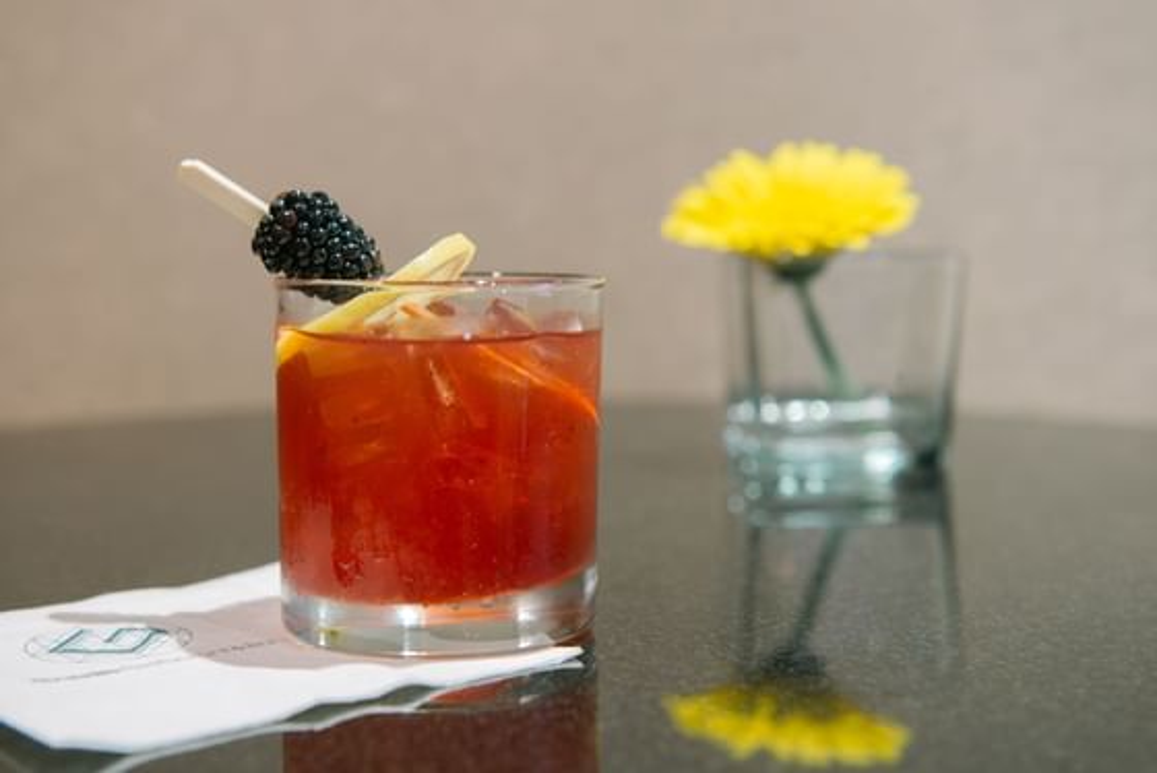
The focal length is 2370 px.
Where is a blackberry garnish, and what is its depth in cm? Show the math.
Location: (315, 240)
Edge pixels: (261, 222), (381, 263)
Apparent span = √((381 − 261)² + (263 − 222)²) = 127 px
True span ≈ 3.1 cm
Depth = focal length × true span / apparent span = 2370 × 3.1 / 127 = 57.9 cm
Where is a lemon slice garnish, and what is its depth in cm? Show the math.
Location: (383, 298)
Edge pixels: (277, 352), (472, 244)
Apparent span = √((472 − 277)² + (352 − 244)²) = 223 px
True span ≈ 5.5 cm
Depth = focal length × true span / apparent span = 2370 × 5.5 / 223 = 58.5 cm
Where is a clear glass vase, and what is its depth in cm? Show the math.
Location: (841, 370)
Edge pixels: (761, 484), (928, 253)
Apparent span = √((928 − 761)² + (484 − 253)²) = 285 px
True span ≈ 10.8 cm
Depth = focal length × true span / apparent span = 2370 × 10.8 / 285 = 89.8 cm
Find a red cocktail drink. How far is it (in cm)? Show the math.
Location: (439, 476)
Edge pixels: (381, 645), (505, 298)
Apparent span = √((505 − 381)² + (645 − 298)²) = 368 px
True span ≈ 9.0 cm
Depth = focal length × true span / apparent span = 2370 × 9.0 / 368 = 58.0 cm
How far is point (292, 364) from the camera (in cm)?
59.4
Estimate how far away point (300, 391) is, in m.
0.592
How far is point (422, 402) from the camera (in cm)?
57.4
